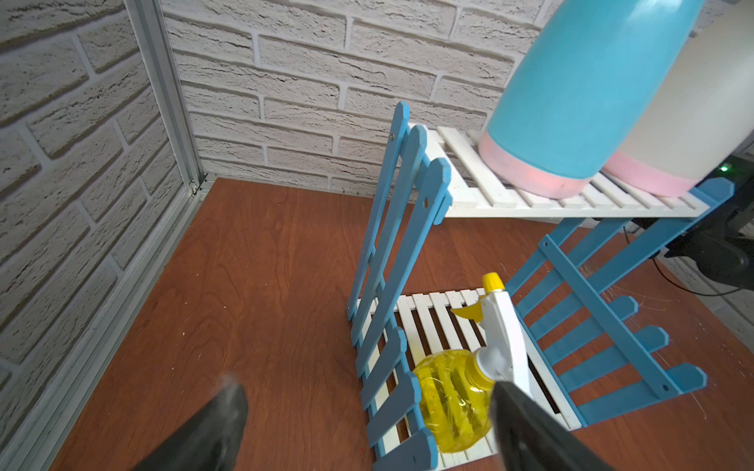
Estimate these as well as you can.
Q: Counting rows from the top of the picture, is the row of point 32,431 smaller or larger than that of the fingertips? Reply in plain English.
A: The row number is larger for point 32,431.
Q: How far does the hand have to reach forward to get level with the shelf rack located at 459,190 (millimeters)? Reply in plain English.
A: The shelf rack located at 459,190 lies ahead of the gripper tips, along the gripper axis, by 103 mm.
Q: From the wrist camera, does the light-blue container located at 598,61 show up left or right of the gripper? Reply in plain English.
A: Horizontally, the light-blue container located at 598,61 is offset from the gripper to the right.
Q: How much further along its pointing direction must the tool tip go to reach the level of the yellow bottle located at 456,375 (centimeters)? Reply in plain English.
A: The axial distance from the jaws to the yellow bottle located at 456,375 is 10.9 cm.
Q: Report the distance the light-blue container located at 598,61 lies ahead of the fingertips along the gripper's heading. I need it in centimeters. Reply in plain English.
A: The gripper's remaining advance to be level with the light-blue container located at 598,61 is 10.2 cm.
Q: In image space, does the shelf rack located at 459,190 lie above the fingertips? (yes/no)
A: Yes.
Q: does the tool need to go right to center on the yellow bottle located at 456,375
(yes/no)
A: yes
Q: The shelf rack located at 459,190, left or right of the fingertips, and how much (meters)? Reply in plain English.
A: The lateral move that lines the hand up with the shelf rack located at 459,190 is 0.057 m right.
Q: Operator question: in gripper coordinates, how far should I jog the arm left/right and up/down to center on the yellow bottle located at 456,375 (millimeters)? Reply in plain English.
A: The sideways and vertical offset from the gripper's axis to the yellow bottle located at 456,375 is 82 mm right and 130 mm down.
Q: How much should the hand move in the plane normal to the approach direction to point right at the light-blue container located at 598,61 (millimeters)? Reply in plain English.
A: To center the light-blue container located at 598,61 on the tool axis, the gripper moves 119 mm right and 105 mm up.
